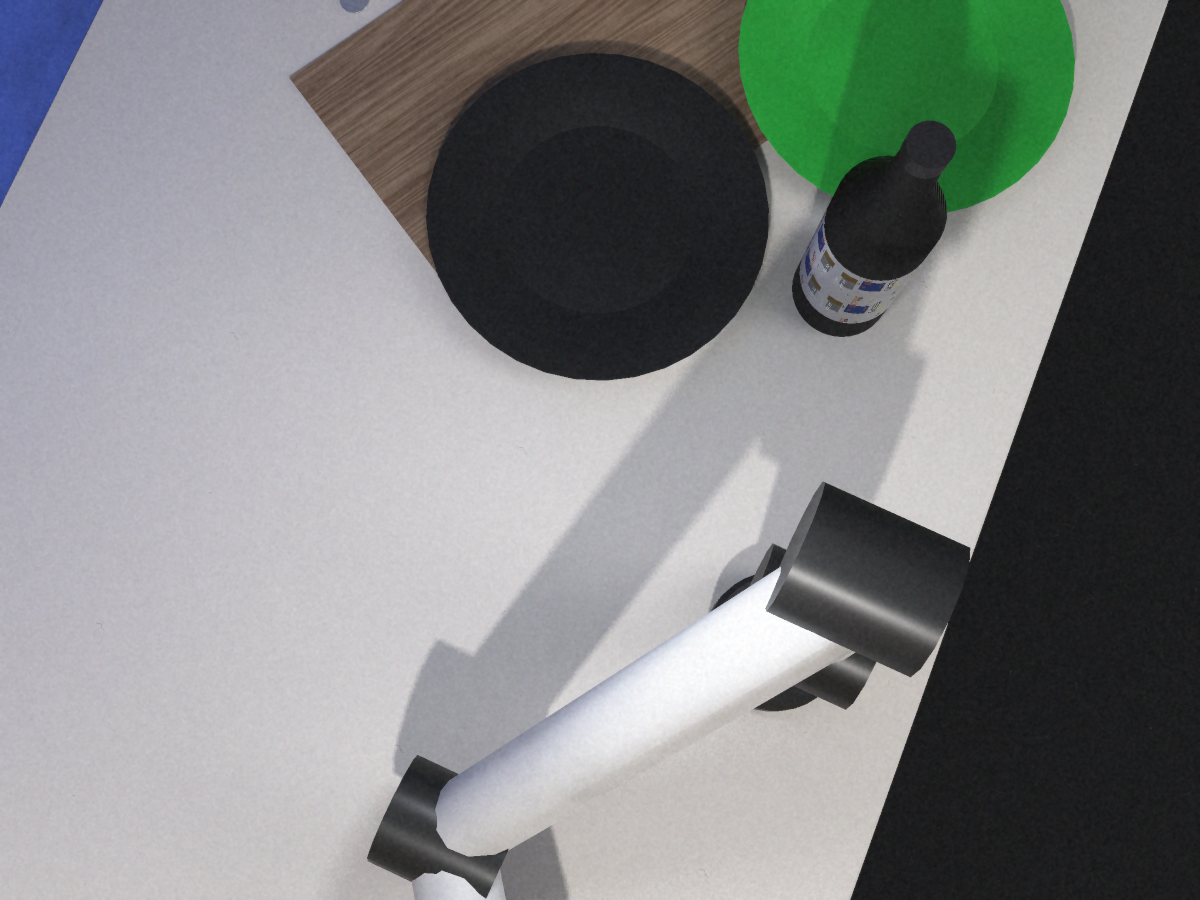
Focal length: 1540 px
Camera-to-surface at (225, 889) range? Use centimetres. Reply in plain English.
Answer:
From the look of it, the surface at (225, 889) is 111.3 cm from the camera.
Camera-to-bottle at (875, 234) range? Use centimetres. Reply in plain English.
Answer:
From the look of it, the bottle at (875, 234) is 99.8 cm from the camera.
Camera-to-plate at (597, 216) range? Use centimetres. Reply in plain English.
Answer:
From the look of it, the plate at (597, 216) is 120.7 cm from the camera.
Camera-to-surface at (1036, 53) range? Use centimetres. Reply in plain English.
Answer:
From the look of it, the surface at (1036, 53) is 123.1 cm from the camera.
